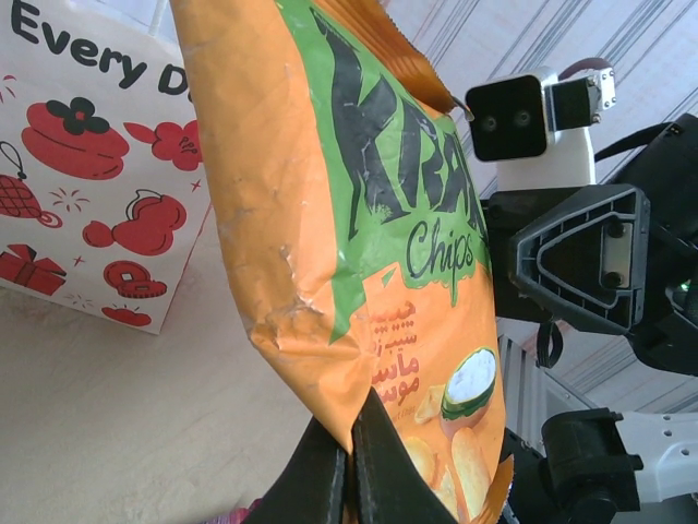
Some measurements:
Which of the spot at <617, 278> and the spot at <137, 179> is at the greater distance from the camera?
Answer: Of the spot at <617, 278> and the spot at <137, 179>, the one with the larger depth is the spot at <137, 179>.
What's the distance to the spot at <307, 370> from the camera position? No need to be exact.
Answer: In camera coordinates, the spot at <307, 370> has a depth of 72 mm.
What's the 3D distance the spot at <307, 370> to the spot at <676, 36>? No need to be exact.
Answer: As the crow flies, the spot at <307, 370> to the spot at <676, 36> is 650 mm.
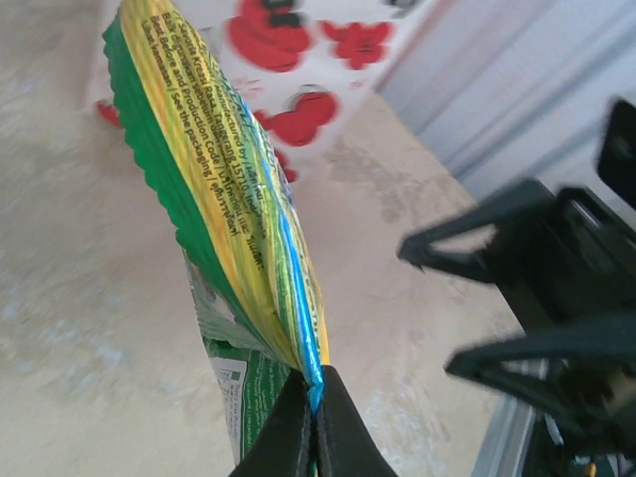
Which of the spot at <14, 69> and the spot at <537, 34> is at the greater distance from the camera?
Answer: Of the spot at <14, 69> and the spot at <537, 34>, the one with the larger depth is the spot at <537, 34>.
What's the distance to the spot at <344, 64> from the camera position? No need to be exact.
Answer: In camera coordinates, the spot at <344, 64> has a depth of 292 mm.
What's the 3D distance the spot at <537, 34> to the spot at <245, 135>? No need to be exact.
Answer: As the crow flies, the spot at <537, 34> to the spot at <245, 135> is 666 mm.
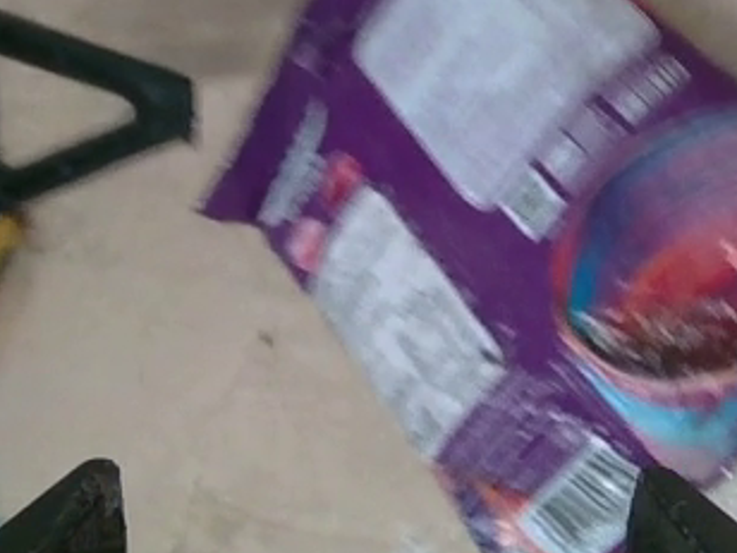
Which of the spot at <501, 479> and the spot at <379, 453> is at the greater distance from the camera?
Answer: Of the spot at <501, 479> and the spot at <379, 453>, the one with the larger depth is the spot at <379, 453>.
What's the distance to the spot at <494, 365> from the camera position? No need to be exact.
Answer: In camera coordinates, the spot at <494, 365> has a depth of 218 mm.
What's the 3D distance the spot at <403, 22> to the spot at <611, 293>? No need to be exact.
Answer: As the crow flies, the spot at <403, 22> to the spot at <611, 293> is 87 mm.
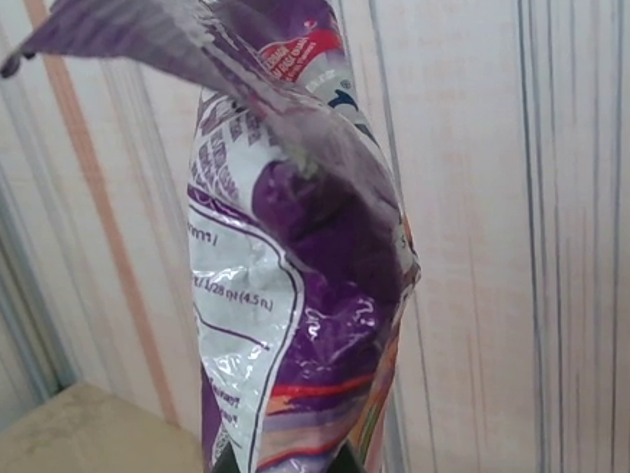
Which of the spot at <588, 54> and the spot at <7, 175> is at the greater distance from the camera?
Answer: Of the spot at <588, 54> and the spot at <7, 175>, the one with the larger depth is the spot at <7, 175>.
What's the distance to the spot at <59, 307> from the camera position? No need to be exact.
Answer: In camera coordinates, the spot at <59, 307> has a depth of 835 mm.
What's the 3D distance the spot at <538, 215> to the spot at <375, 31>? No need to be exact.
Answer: As the crow flies, the spot at <538, 215> to the spot at <375, 31> is 149 mm.
